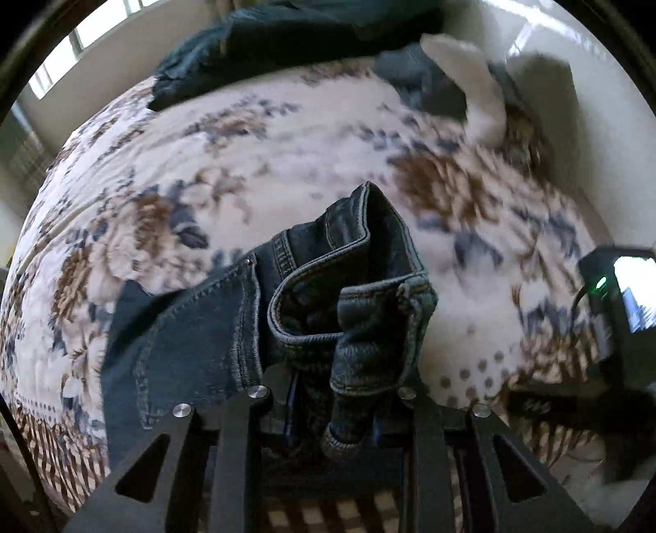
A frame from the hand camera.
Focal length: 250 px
Question: The point at x=364, y=408 and the point at x=290, y=307: which one is nearer to the camera?
Answer: Going with the point at x=364, y=408.

Question: In the actual world, the point at x=293, y=110 is how far from the point at x=235, y=149? A rough figure will do.
Answer: Roughly 14 centimeters.

Question: What's the camera depth reading for the point at x=293, y=110? A rough figure will do.
Answer: Maybe 38 centimeters.

Question: The point at x=192, y=126: more than 92 centimeters from the lens or not? (yes/no)
Answer: No

Question: Does the point at x=235, y=149 lie farther from the camera than the point at x=500, y=310? (yes/no)
Answer: Yes

Question: What is the distance between the camera and the point at x=304, y=129? A rough figure will do.
Answer: It's 34 centimeters away.

